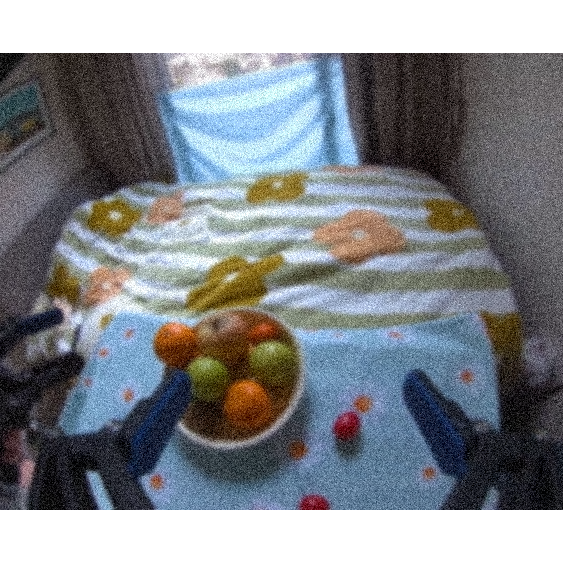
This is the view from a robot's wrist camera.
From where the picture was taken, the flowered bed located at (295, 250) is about 748 millimeters away.
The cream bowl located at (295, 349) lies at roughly 306 millimeters from the camera.
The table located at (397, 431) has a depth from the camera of 234 millimeters.
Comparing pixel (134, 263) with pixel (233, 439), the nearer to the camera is pixel (233, 439).
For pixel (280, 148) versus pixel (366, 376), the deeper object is pixel (280, 148).
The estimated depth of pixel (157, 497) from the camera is 212 millimeters.
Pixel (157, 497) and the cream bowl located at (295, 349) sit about 290 millimeters from each other.
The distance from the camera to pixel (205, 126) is 1268 millimeters.
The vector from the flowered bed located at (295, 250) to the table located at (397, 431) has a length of 586 millimeters.
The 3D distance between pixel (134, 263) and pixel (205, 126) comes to 933 millimeters.
